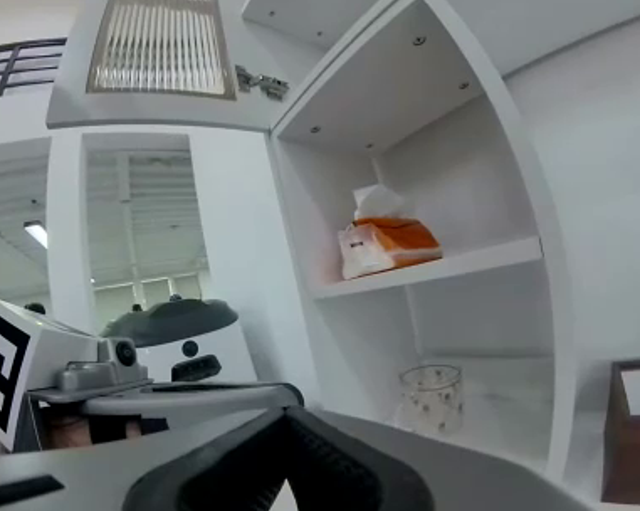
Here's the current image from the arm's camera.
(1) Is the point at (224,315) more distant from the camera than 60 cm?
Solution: Yes.
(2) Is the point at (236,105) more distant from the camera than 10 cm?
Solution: Yes.
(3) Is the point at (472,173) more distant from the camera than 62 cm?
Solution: No.
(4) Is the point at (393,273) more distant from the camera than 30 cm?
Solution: No.
